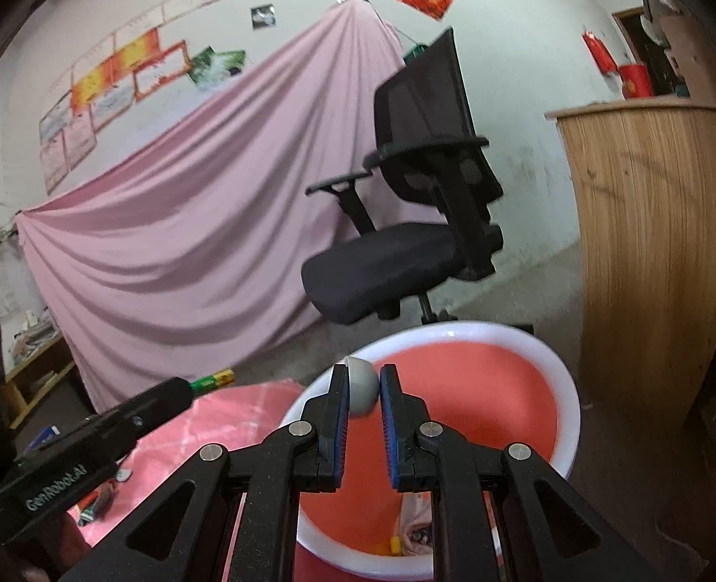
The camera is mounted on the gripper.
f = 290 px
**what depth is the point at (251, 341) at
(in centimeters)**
Looks like 102.4 cm.

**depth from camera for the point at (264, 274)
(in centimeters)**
The depth is 100.0 cm.

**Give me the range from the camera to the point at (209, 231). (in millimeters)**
Somewhere near 912 mm.

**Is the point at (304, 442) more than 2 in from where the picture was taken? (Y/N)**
Y.

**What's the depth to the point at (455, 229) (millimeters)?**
467 mm.

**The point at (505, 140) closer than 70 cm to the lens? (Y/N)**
N.

